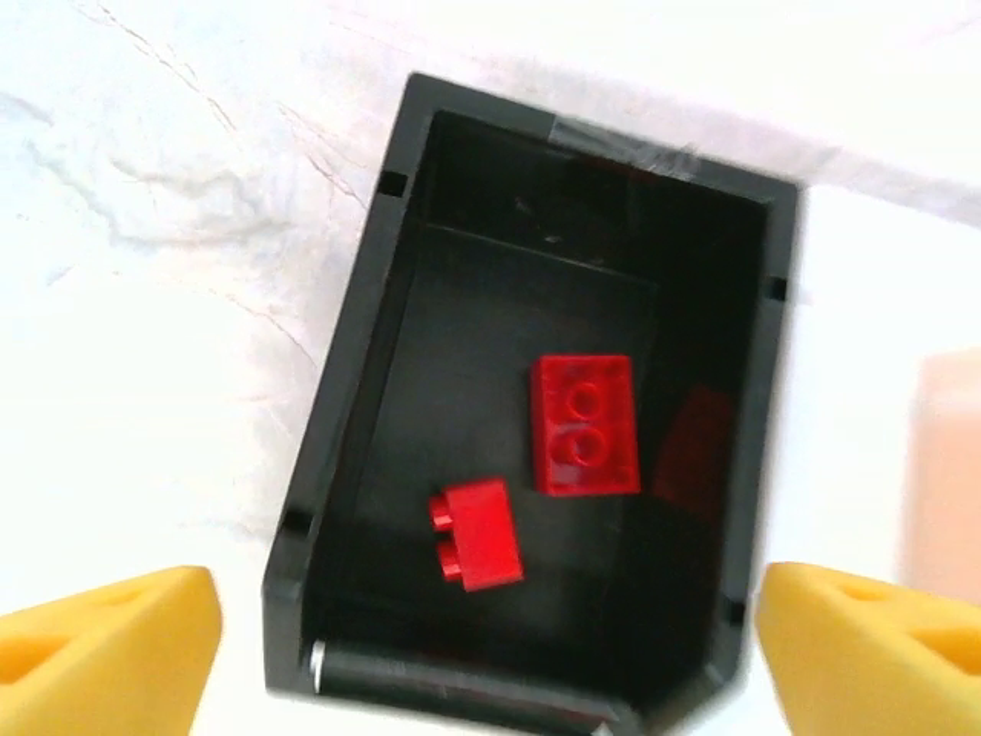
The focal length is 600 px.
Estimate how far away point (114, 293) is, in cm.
22.0
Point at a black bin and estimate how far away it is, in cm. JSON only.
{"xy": [345, 445], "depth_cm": 15.6}
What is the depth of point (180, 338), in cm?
22.0
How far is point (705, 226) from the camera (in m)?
0.186
